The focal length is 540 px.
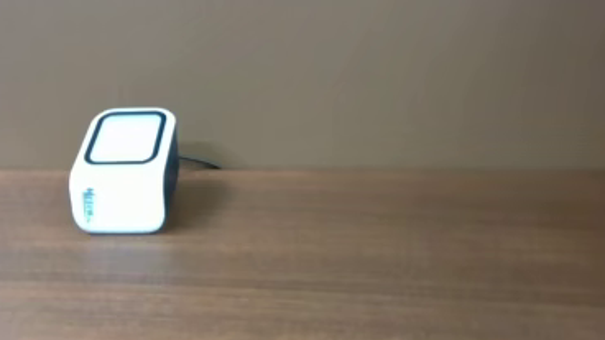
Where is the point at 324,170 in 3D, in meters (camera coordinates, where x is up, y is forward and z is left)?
(-0.001, 0.637, -0.025)

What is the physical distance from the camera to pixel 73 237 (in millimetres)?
499

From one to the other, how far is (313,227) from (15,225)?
30.1 centimetres

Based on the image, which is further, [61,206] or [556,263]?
[61,206]

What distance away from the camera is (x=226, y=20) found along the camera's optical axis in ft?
1.88

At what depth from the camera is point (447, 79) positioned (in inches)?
23.46

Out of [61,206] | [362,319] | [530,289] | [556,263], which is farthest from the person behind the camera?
[61,206]

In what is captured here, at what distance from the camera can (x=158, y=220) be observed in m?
0.50

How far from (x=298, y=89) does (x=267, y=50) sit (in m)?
0.06

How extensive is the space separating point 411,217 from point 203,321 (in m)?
0.24

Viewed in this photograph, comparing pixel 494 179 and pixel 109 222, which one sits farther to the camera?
pixel 494 179

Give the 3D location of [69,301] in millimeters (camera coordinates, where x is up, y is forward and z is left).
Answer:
(-105, 408, 185)

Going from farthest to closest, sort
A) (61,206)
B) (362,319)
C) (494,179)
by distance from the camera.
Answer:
(494,179), (61,206), (362,319)

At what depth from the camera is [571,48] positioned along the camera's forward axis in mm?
581

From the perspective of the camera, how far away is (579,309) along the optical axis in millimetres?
402

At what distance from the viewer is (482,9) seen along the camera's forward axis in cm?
56.5

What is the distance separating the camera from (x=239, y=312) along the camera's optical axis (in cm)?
39.7

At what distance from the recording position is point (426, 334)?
377mm

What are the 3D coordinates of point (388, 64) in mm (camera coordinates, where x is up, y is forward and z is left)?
(113, 591, -92)

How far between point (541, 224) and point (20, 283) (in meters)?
0.47

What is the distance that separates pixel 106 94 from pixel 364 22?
0.30 m

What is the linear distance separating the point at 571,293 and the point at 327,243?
0.652 feet

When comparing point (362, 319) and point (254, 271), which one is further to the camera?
point (254, 271)
